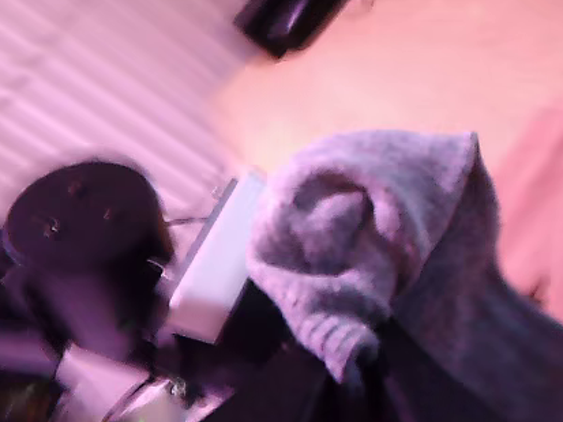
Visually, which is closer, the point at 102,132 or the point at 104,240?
the point at 104,240

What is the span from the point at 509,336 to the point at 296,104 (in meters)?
0.576

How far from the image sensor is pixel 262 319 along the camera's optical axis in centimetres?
29.4

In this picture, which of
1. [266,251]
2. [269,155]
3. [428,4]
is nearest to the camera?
[266,251]

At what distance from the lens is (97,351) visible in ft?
0.955

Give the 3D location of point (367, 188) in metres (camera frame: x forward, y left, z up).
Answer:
(0.107, -0.015, 0.004)

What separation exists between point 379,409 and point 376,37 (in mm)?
571

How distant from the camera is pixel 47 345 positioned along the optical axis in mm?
300

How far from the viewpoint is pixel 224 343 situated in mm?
287

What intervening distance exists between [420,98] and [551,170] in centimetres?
17.8

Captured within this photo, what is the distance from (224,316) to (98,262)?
5.2 centimetres

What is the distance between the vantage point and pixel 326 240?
4.21 inches

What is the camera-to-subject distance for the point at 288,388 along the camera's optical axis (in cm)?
9.3

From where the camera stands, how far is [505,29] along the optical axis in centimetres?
47.7

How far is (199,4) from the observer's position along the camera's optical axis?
0.955 meters

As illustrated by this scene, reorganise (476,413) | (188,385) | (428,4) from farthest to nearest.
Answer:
(428,4) > (188,385) > (476,413)

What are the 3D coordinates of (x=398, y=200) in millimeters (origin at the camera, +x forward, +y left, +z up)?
(104, -20, 2)

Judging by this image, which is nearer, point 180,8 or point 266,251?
point 266,251

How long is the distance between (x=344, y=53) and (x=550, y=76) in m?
0.287

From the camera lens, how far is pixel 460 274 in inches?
4.75

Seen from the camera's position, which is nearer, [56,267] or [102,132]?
[56,267]

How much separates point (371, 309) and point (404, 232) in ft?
0.047

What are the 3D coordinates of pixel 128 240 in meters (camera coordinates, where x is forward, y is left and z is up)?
(0.253, 0.060, -0.011)
